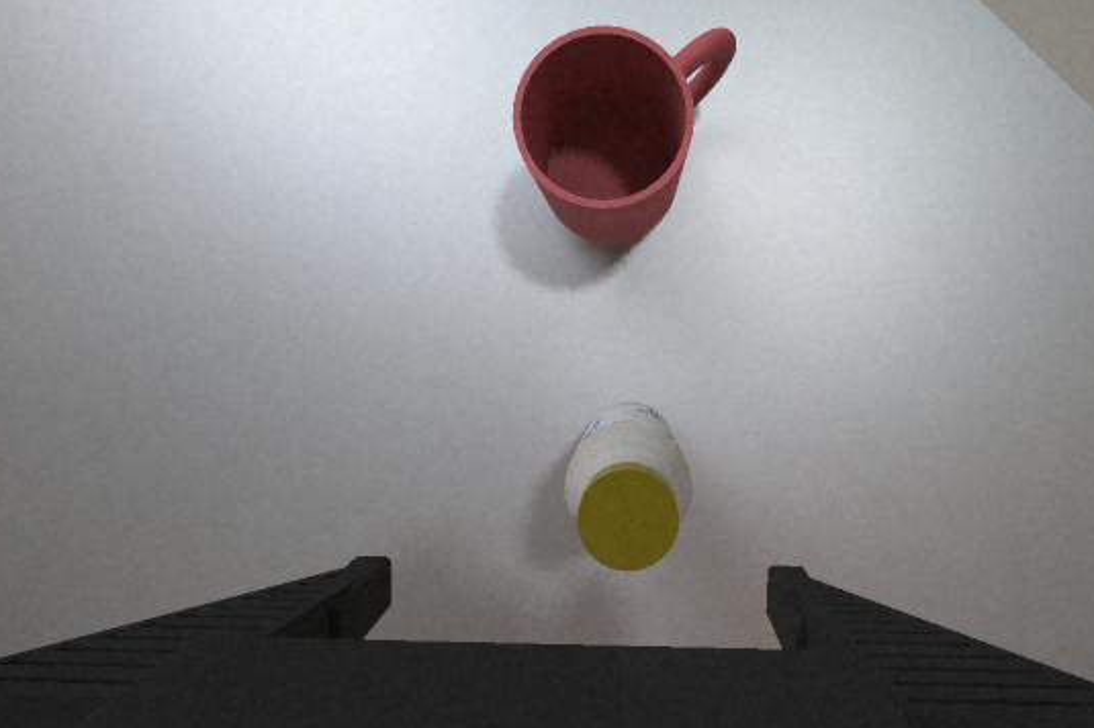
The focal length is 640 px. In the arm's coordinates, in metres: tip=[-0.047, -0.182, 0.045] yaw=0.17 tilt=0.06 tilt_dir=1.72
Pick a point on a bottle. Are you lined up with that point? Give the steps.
Bottle: pixel (628, 493)
Going straight down, the gripper lands at: (592, 521)
Error right in the image ≈ 0.011 m
Error up in the image ≈ 0.008 m
Image right, in the arm's axes = (cos(yaw), sin(yaw)) = (cos(0.17), sin(0.17)) = (0.986, 0.169)
Image up, in the arm's axes = (-sin(yaw), cos(yaw)) = (-0.169, 0.986)
Move = error right × image right + error up × image up = 0.011 × (0.986, 0.169) + 0.008 × (-0.169, 0.986) = (0.009, 0.010) m
New position = tip + move = (-0.047, -0.182) + (0.009, 0.010) = (-0.038, -0.172) m
Distance to move = √(0.009² + 0.010²) = 0.013 m
Lined up (within 0.02 m)? 0.013 < 0.02, so yes
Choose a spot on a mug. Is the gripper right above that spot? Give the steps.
Mug: pixel (614, 125)
Going straight down, the gripper lands at: (592, 521)
Error right in the image ≈ -0.001 m
Error up in the image ≈ 0.162 m
Image right, in the arm's axes = (cos(yaw), sin(yaw)) = (cos(0.17), sin(0.17)) = (0.986, 0.169)
Image up, in the arm's axes = (-sin(yaw), cos(yaw)) = (-0.169, 0.986)
Move = error right × image right + error up × image up = -0.001 × (0.986, 0.169) + 0.162 × (-0.169, 0.986) = (-0.028, 0.160) m
New position = tip + move = (-0.047, -0.182) + (-0.028, 0.160) = (-0.075, -0.022) m
Distance to move = √((-0.028)² + 0.160²) = 0.162 m
Lined up (within 0.02 m)? 0.162 ≥ 0.02, so no
